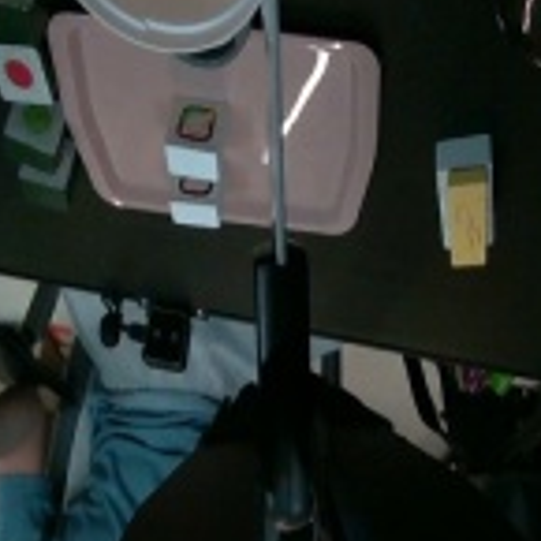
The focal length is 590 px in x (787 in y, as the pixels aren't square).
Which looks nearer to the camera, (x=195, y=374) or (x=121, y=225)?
(x=121, y=225)

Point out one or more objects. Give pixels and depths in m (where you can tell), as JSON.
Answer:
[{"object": "person", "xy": [113, 501], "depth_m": 0.975}, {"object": "cleaver", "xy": [274, 54]}]

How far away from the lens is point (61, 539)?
38.15 inches

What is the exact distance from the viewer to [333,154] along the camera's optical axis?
44.3 centimetres

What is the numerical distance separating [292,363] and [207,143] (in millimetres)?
291

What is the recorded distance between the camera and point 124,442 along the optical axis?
99.8 cm

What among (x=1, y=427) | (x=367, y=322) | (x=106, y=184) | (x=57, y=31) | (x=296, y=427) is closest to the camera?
(x=296, y=427)

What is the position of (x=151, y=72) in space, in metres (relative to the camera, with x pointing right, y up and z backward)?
(-0.083, 0.102, -0.414)

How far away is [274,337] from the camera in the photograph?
127 mm

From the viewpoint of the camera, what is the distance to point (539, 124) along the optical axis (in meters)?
0.403

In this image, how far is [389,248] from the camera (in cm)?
51.7

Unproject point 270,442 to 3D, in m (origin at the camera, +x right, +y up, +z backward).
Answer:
(0.000, -0.027, -0.123)

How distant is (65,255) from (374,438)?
1.750 ft

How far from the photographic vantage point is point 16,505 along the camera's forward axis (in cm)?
95.3

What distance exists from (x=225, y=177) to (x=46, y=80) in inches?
5.60

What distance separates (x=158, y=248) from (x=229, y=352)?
1.173ft

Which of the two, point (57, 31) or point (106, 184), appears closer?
point (57, 31)

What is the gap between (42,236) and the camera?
0.570 meters
